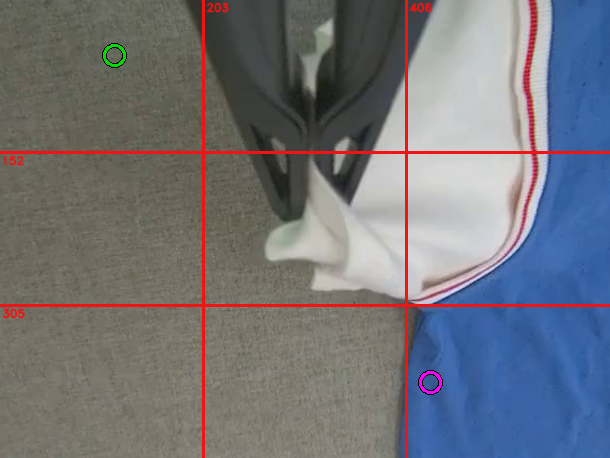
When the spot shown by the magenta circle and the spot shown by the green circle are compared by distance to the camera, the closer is the spot shown by the green circle.
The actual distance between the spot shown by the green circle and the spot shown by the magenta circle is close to 197 mm.
